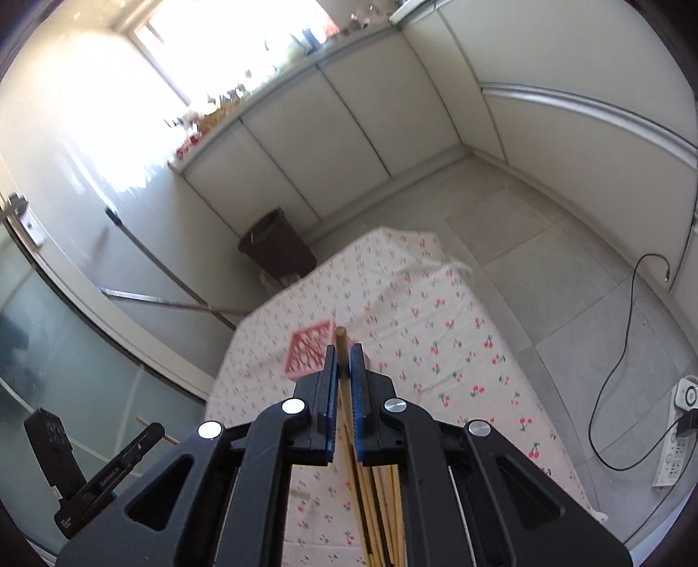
Looking at this photo, is the spot at pixel (263,261) or the spot at pixel (382,441) farther from where the picture was taken?

spot at pixel (263,261)

How far off is the spot at pixel (391,258) from whoever took this picture in m? Digits only.

0.516

Which of the spot at pixel (222,370) and the spot at pixel (496,202) is at the front, depth-wise?

spot at pixel (222,370)

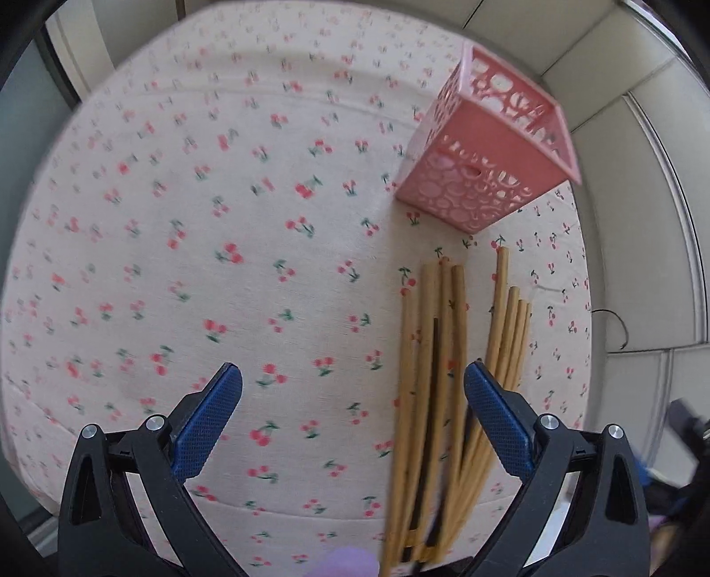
Looking at this photo, is the spot at pixel (338,177) or the spot at pixel (228,398) farther from where the picture was taken?

spot at pixel (338,177)

How far off is the spot at pixel (354,363) from whoever took this picture in m? Digits only.

0.158

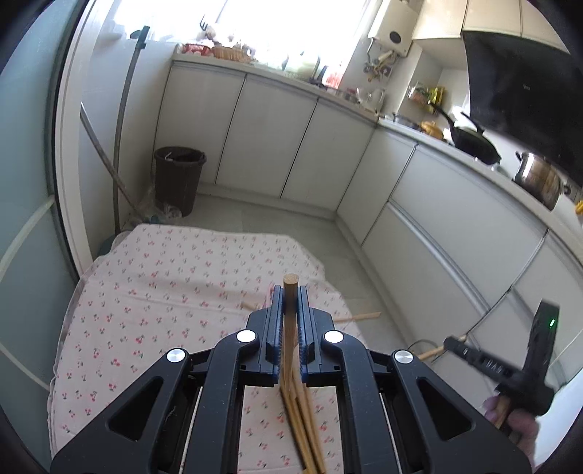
Looking at this photo, is the spot at pixel (386,259) or the spot at pixel (328,410) farther from where the picture was taken?

spot at pixel (386,259)

How far off is the spot at pixel (457,233) from whoever took this picture in m? Digits only.

0.671

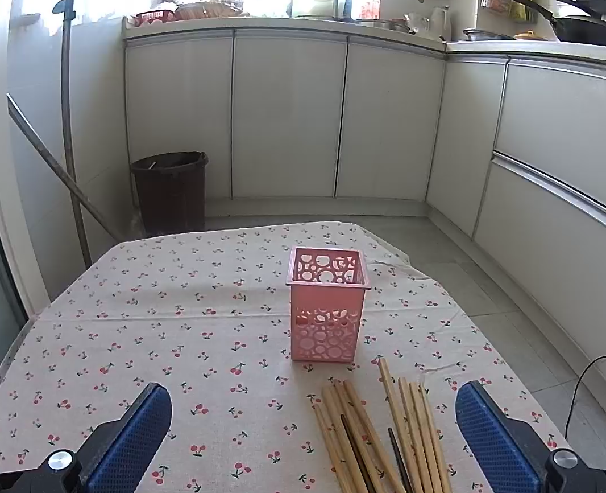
Looking at this photo, is the spot at pixel (381,173) or the spot at pixel (582,185) farther from where the picture was taken?

spot at pixel (381,173)

How far off is the spot at pixel (330,235) from whoever took this picture in m? Digits only.

0.638

